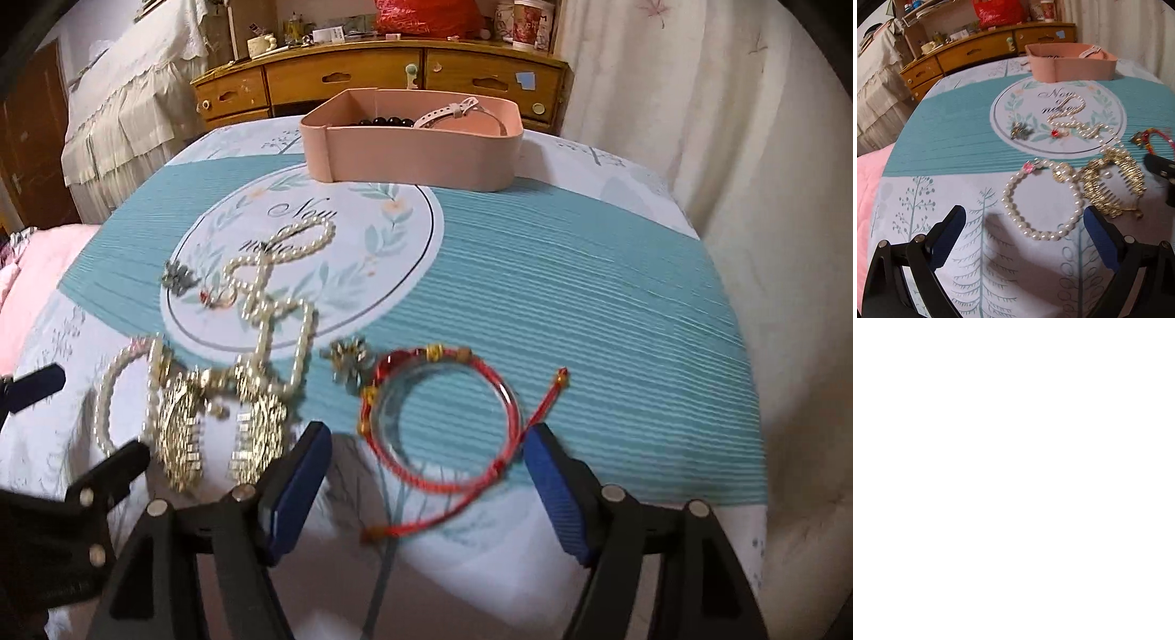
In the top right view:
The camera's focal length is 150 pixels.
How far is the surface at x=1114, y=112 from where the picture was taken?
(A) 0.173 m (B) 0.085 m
(A)
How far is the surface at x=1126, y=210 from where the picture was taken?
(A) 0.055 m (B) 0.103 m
(B)
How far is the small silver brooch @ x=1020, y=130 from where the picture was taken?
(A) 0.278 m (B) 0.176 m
(B)
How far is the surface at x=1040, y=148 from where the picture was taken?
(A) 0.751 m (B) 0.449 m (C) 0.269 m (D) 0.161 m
(D)
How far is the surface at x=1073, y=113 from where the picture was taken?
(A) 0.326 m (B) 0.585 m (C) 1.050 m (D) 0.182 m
(D)
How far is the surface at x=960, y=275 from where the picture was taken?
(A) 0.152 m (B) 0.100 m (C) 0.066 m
(B)
